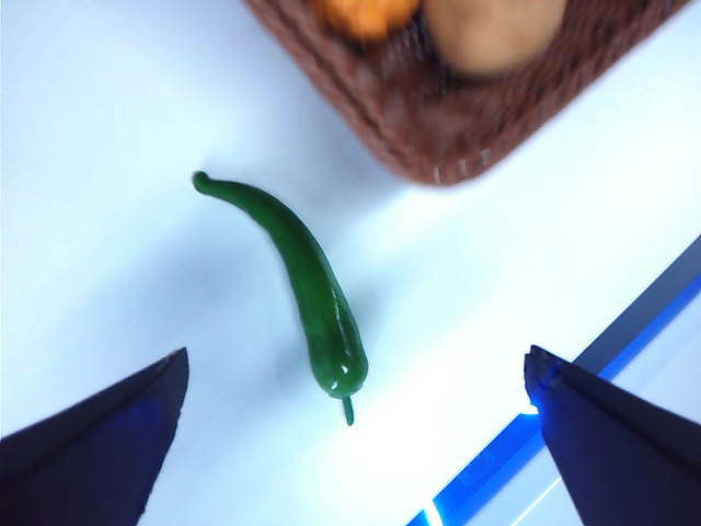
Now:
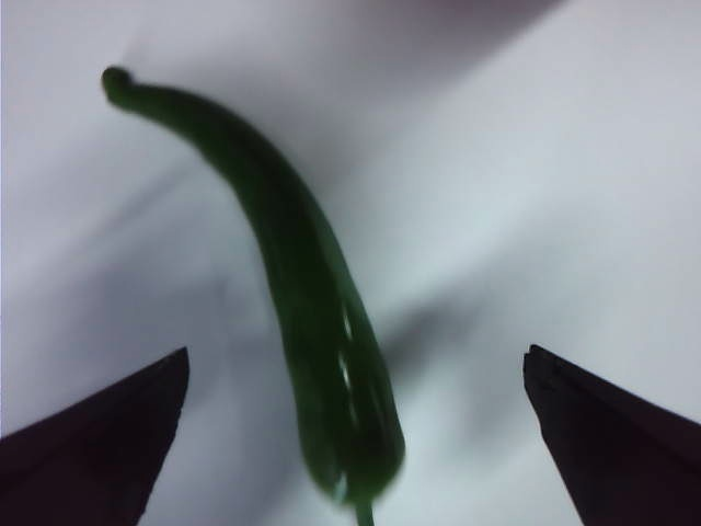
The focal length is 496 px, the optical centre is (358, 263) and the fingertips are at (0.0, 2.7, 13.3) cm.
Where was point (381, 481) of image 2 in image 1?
[356, 384]
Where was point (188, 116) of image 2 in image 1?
[243, 196]
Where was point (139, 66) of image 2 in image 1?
[210, 171]
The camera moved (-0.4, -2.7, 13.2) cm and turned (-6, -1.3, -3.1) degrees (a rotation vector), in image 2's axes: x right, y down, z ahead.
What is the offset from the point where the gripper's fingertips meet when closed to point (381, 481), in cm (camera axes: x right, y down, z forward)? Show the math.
In image 1: (356, 384)
Lens distortion: small
Without the rotation = (356, 384) rotated by (6, 1.3, 3.1) degrees = (362, 330)
Shift in y = 330 − 481 = -151 px
Pixels from centre = 330 − 263 = 67 px
Depth = (focal length × move down − pixels from centre × move ahead) / shift = (496 × (-2.7) − 67 × 13.2) / (-151) = (-1339.2 − 884.4) / (-151) = -2223.6 / (-151) = 14.7 cm
Right of the camera = (x − centre x) × depth / focal length = (381 − 358) × 14.7 / 496 = 0.7 cm
Down from the camera = (y − centre y) × depth / focal length = (481 − 263) × 14.7 / 496 = 6.5 cm
From the fingertips = (right, down, depth) − fingertips = (0.7, 6.5, 14.7) − (0.0, 2.7, 13.3) = (0.7, 3.8, 1.4) cm
Between the fingers? no
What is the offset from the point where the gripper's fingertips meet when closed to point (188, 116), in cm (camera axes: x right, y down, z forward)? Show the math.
In image 1: (243, 196)
Lens distortion: small
Without the rotation = (243, 196) rotated by (6, 1.3, 3.1) degrees = (258, 137)
Shift in x = 258 − 188 = 70 px
Pixels from centre = 258 − 358 = -100 px
Depth = (focal length × move right − pixels from centre × move ahead) / shift = (496 × (-0.4) − (-100) × 13.2) / 70 = (-198.4 − (-1320)) / 70 = 1121.6 / 70 = 16.0 cm
Right of the camera = (x − centre x) × depth / focal length = (188 − 358) × 16.0 / 496 = -5.5 cm
Down from the camera = (y − centre y) × depth / focal length = (116 − 263) × 16.0 / 496 = -4.7 cm
From the fingertips = (right, down, depth) − fingertips = (-5.5, -4.7, 16.0) − (0.0, 2.7, 13.3) = (-5.5, -7.4, 2.7) cm
Between the fingers? no
